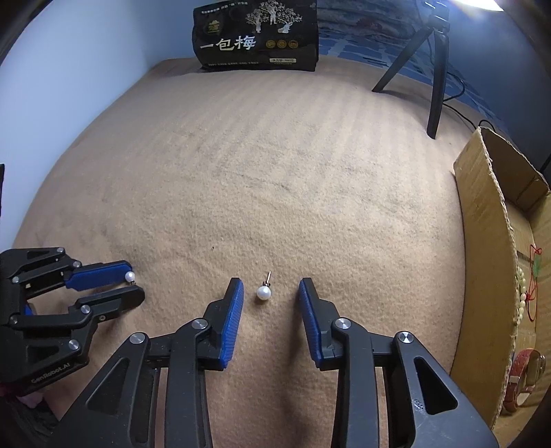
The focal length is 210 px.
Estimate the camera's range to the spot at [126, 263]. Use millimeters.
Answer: About 138 millimeters from the camera.
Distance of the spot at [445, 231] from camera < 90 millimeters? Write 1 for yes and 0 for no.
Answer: 0
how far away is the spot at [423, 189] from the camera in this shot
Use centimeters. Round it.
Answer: Close to 15 centimeters.
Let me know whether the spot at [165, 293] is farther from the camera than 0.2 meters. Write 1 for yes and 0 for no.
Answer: 0
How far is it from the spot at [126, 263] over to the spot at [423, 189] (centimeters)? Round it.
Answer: Around 26 centimeters, point to point.
